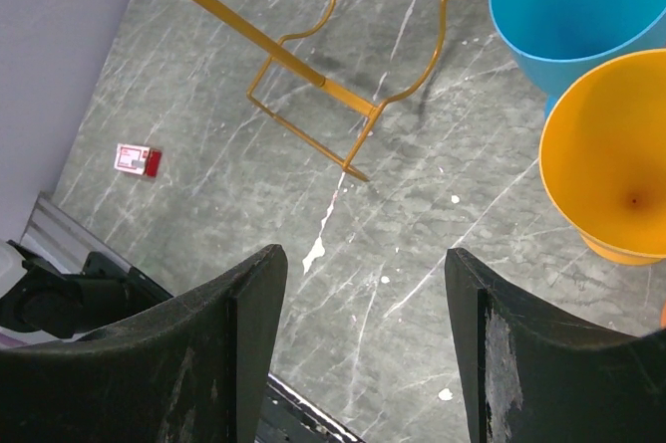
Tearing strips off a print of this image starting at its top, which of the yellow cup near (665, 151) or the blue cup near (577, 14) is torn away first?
The blue cup
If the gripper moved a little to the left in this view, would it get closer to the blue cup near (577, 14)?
No
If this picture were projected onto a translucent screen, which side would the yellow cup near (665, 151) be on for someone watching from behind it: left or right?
Left
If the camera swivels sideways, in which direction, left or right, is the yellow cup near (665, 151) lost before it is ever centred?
Left
